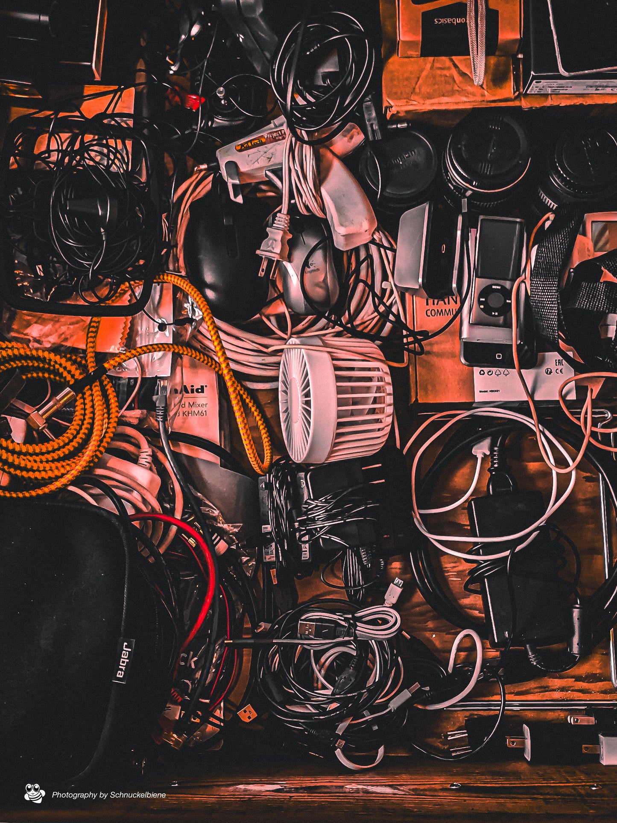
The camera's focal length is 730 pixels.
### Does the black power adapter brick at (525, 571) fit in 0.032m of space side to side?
no

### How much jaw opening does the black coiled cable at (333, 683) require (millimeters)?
My estimate is 114mm.

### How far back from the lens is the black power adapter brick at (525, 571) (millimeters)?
Estimated at 534mm.

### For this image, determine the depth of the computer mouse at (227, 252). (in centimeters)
Its depth is about 55.1cm.

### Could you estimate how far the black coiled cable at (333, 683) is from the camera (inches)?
Depth: 21.4in.

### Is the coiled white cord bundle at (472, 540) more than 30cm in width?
no

